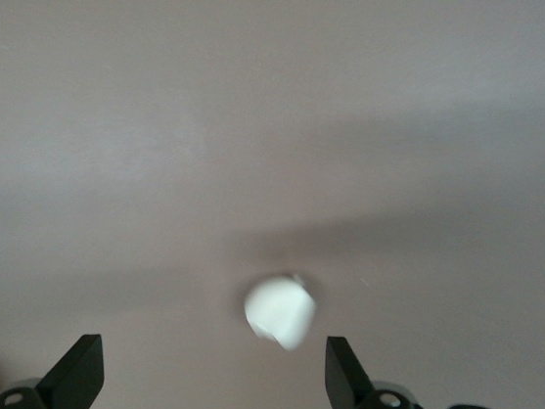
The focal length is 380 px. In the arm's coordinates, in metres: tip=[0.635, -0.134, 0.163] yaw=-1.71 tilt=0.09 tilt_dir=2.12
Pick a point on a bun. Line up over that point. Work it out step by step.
Bun: pixel (280, 311)
Going straight down, the gripper lands at: (238, 260)
Gap right in the image ≈ 0.035 m
Gap up in the image ≈ -0.041 m
Image right, in the arm's axes = (cos(yaw), sin(yaw)) = (cos(-1.71), sin(-1.71)) = (-0.139, -0.990)
Image up, in the arm's axes = (-sin(yaw), cos(yaw)) = (0.990, -0.139)
Move = gap right × image right + gap up × image up = 0.035 × (-0.139, -0.990) + (-0.041) × (0.990, -0.139) = (-0.045, -0.029) m
Goal = tip + move = (0.635, -0.134) + (-0.045, -0.029) = (0.590, -0.163) m
Distance to move = √((-0.045)² + (-0.029)²) = 0.054 m
Lined up before moving (within 0.02 m)? 0.054 ≥ 0.02, so no
